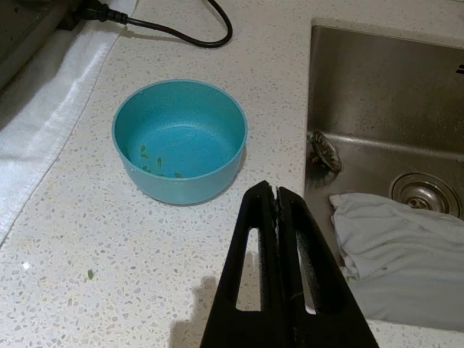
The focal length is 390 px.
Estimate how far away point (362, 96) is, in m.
0.595
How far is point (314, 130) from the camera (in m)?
0.669
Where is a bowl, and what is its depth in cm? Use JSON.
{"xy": [179, 122], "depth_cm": 36.8}
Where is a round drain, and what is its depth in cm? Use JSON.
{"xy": [421, 191], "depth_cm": 64.3}
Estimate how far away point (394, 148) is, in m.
0.670
